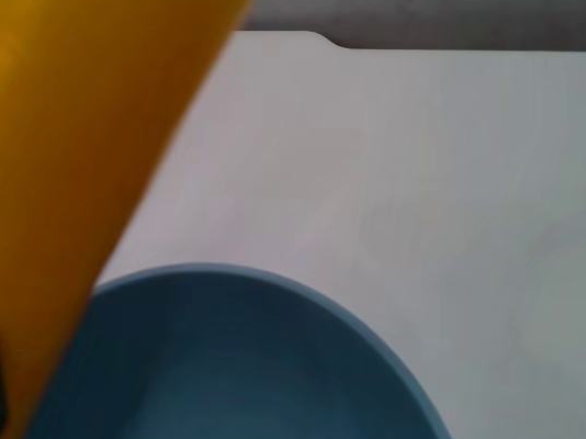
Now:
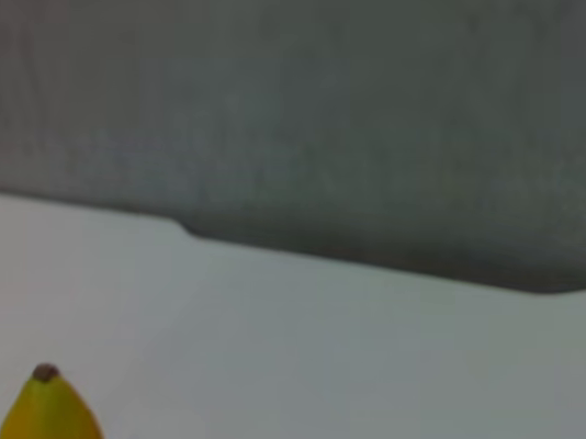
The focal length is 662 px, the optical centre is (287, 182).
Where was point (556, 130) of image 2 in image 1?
out of view
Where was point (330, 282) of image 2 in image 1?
[533, 87]
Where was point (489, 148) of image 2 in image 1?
out of view
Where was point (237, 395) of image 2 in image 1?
[458, 250]
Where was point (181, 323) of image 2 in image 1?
[364, 166]
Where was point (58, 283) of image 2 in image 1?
[216, 136]
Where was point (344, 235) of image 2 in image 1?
[536, 21]
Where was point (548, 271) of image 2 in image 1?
out of view
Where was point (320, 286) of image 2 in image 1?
[521, 95]
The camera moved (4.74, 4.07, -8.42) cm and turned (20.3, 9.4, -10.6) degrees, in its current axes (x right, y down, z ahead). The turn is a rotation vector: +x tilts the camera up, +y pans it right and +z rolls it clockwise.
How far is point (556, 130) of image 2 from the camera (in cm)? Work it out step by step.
Same point in image 1: out of view, so can't triangulate
Depth ≈ 47.0 cm
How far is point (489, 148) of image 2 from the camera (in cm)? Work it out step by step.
Same point in image 1: out of view, so can't triangulate
Depth ≈ 49.7 cm
